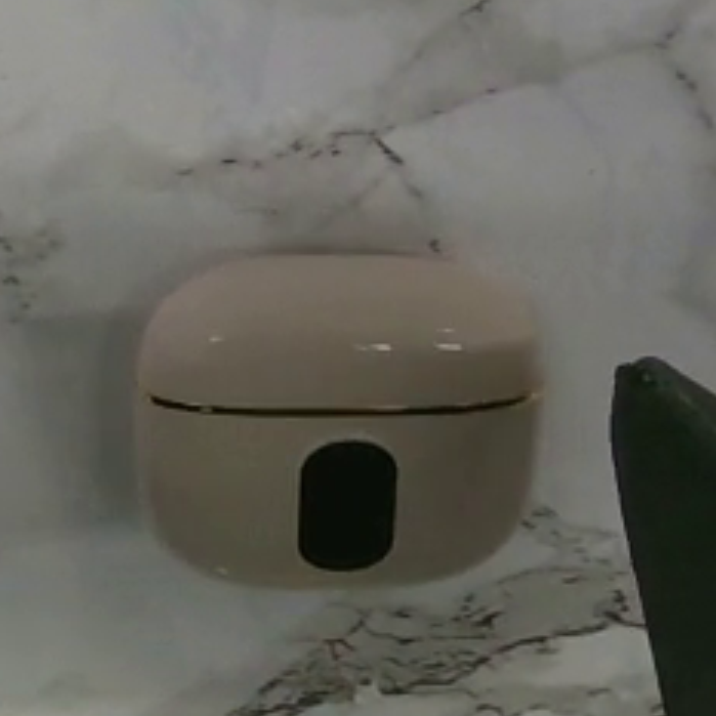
The lid: how wide? Answer: 2.0 cm
How far back from the lens is the lid? Answer: 14.9 cm
The lid — how long is it? Answer: 4.9 cm
